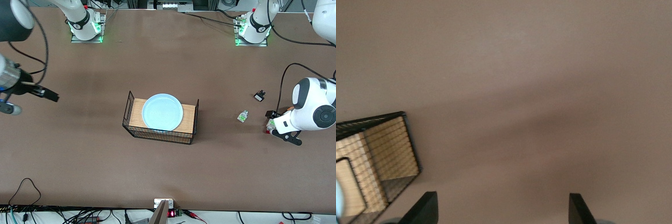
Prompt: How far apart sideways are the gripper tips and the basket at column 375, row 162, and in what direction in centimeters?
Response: 27 centimetres left, roughly.

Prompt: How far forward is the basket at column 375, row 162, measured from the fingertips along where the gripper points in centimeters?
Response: That'd be 26 centimetres.

